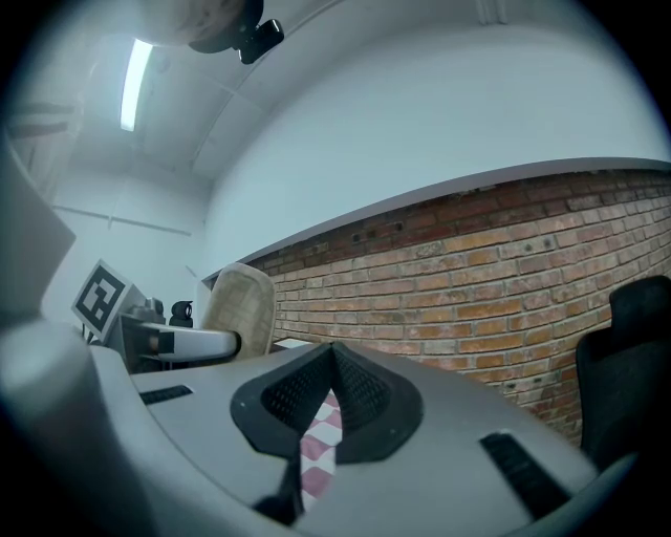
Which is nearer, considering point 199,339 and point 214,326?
point 199,339

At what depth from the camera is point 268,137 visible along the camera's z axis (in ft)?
3.491

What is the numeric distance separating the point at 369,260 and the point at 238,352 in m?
0.579

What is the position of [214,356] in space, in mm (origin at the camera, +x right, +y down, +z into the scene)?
(-113, 82, 115)

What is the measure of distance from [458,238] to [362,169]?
42.9 centimetres

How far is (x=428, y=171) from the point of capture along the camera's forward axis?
40.7 centimetres

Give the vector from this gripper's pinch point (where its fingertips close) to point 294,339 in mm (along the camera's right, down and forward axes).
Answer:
(-189, 279, 576)

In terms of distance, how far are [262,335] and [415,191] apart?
0.535 metres

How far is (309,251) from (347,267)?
0.260 m

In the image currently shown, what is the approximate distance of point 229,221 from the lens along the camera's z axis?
128.8 centimetres

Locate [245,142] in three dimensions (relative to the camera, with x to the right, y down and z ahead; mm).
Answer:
(-1076, -1488, 1444)

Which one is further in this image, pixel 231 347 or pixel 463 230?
pixel 463 230

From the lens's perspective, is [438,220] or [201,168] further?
[201,168]

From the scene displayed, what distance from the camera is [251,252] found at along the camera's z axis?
965 mm

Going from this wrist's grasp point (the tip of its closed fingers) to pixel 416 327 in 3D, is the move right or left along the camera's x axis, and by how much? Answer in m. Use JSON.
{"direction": "right", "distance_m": 0.294}

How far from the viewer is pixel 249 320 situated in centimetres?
14.8

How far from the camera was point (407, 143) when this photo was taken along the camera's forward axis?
1.464 feet

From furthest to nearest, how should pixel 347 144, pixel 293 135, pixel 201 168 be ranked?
1. pixel 201 168
2. pixel 293 135
3. pixel 347 144

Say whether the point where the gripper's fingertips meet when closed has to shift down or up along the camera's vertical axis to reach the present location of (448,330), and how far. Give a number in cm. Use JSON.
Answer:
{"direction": "down", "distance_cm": 16.1}

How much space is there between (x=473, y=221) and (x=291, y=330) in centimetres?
99.8

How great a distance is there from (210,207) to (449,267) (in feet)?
9.401

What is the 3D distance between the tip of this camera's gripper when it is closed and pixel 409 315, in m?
0.521

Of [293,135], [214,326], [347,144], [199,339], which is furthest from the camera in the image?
[293,135]

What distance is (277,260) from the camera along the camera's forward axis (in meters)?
1.018

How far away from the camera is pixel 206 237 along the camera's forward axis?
72.75 inches

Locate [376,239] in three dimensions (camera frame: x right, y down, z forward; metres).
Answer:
(0.167, -0.115, 0.640)

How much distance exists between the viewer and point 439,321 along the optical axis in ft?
1.548
